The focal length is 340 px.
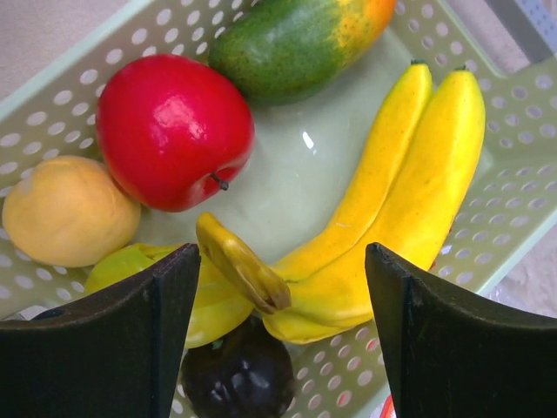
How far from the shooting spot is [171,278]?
111mm

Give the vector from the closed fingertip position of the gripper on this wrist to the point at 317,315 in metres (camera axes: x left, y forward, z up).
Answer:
(-0.018, 0.022, -0.035)

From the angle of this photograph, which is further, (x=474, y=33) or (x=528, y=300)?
(x=528, y=300)

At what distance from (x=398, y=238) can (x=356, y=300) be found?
38mm

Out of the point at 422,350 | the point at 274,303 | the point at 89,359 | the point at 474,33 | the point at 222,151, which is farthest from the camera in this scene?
the point at 474,33

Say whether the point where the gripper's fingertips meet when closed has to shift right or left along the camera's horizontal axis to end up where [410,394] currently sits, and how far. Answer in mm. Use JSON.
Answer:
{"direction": "right", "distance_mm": 37}

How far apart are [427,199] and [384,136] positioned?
0.046 meters

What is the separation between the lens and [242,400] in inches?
7.09

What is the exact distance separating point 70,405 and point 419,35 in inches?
9.89

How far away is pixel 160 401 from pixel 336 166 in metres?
0.179

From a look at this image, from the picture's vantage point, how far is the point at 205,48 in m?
0.196

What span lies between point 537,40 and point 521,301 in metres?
0.190

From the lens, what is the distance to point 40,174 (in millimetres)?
163

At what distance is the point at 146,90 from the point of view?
0.157 metres

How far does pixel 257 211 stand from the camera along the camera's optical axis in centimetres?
23.1

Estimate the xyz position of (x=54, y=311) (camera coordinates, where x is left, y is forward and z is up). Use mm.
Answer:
(53, 78, -22)

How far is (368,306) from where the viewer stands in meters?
0.172

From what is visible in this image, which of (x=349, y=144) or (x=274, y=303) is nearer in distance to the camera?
(x=274, y=303)

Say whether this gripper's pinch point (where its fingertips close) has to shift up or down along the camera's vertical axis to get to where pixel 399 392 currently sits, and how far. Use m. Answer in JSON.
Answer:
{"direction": "down", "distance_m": 0.040}

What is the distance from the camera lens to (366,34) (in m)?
0.194

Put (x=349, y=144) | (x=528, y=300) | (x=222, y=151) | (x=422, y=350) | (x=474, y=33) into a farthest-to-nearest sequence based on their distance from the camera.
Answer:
(x=528, y=300)
(x=349, y=144)
(x=474, y=33)
(x=222, y=151)
(x=422, y=350)

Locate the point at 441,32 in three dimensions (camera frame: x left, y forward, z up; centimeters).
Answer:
(-9.6, 20.6, 11.0)

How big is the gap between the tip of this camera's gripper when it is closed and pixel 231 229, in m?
0.087

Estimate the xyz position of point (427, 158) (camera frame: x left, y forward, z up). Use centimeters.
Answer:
(-7.4, 17.6, 2.8)

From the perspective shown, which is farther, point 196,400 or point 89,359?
point 196,400

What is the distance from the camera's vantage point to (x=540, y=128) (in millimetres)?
203

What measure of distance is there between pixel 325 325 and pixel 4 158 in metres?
0.172
